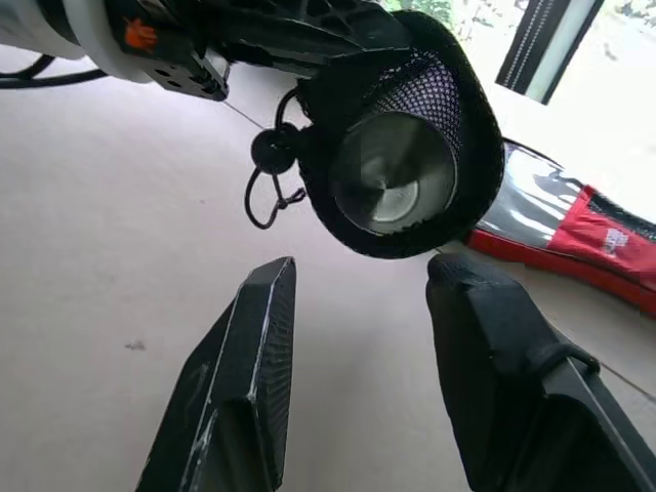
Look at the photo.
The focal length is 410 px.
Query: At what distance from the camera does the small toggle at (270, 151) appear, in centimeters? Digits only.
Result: 15.7
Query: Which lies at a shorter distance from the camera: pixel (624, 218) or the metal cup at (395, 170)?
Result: metal cup at (395, 170)
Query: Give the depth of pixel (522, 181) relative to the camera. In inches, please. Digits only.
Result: 14.0
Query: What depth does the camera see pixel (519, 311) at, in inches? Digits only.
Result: 2.6
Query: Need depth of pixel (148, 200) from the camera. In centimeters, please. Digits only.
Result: 29.7
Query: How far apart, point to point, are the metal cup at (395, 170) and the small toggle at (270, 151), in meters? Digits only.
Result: 0.049
